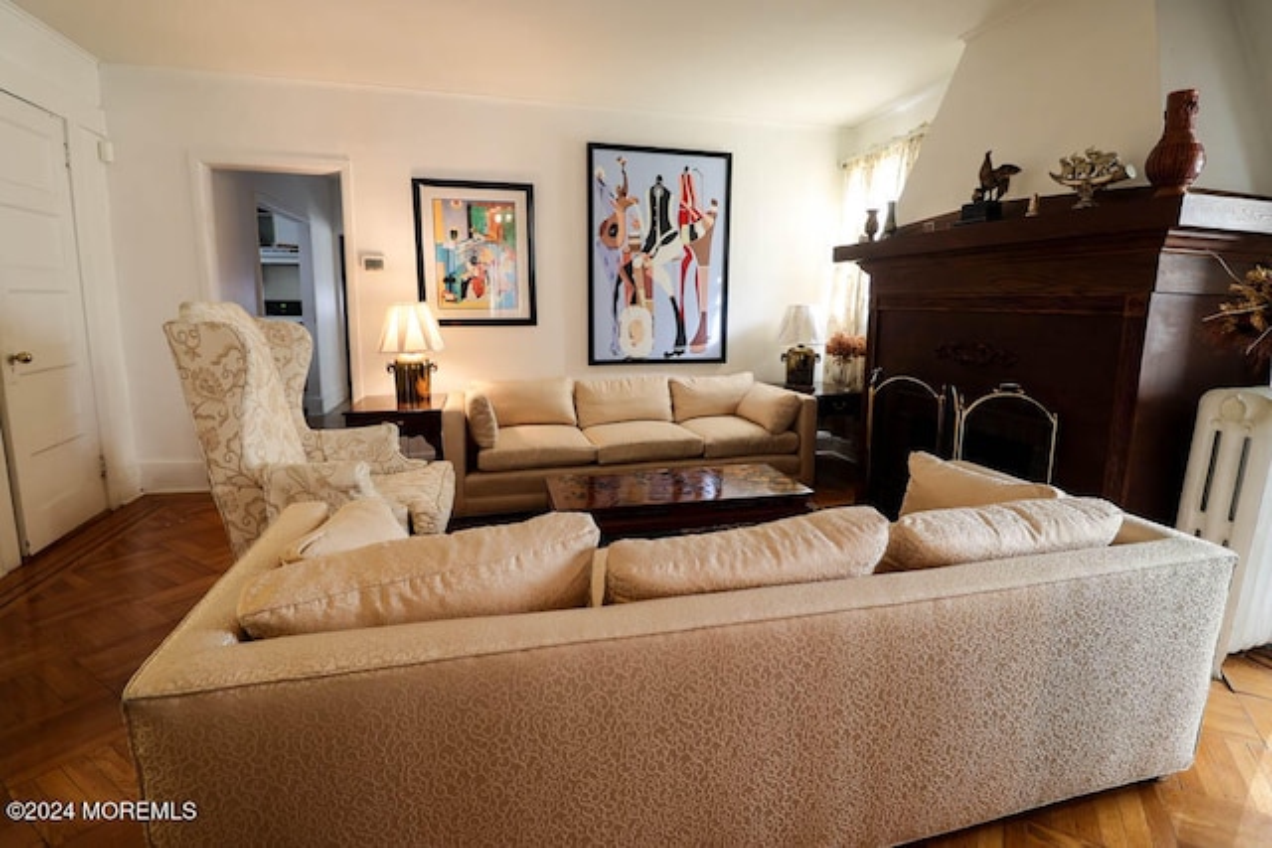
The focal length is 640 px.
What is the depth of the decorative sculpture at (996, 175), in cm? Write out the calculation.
Opposite edges: (972, 200), (1020, 167)
True span ≈ 26.2 cm
Apparent span = sqrt((1020 - 972)^2 + (200 - 167)^2) = 58 px
Depth = focal length * true span / apparent span = 640 * 26.2 / 58 = 289.1 cm
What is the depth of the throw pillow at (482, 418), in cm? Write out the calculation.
Opposite edges: (474, 392), (486, 449)
True span ≈ 31.6 cm
Apparent span = sqrt((486 - 474)^2 + (449 - 392)^2) = 58 px
Depth = focal length * true span / apparent span = 640 * 31.6 / 58 = 348.7 cm
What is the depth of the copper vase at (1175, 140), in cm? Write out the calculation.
Opposite edges: (1195, 89), (1161, 194)
True span ≈ 35.3 cm
Apparent span = sqrt((1195 - 1161)^2 + (194 - 89)^2) = 110 px
Depth = focal length * true span / apparent span = 640 * 35.3 / 110 = 205.4 cm
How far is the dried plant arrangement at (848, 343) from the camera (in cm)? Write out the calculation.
Opposite edges: (826, 342), (866, 349)
True span ≈ 28.2 cm
Apparent span = sqrt((866 - 826)^2 + (349 - 342)^2) = 41 px
Depth = focal length * true span / apparent span = 640 * 28.2 / 41 = 440.2 cm
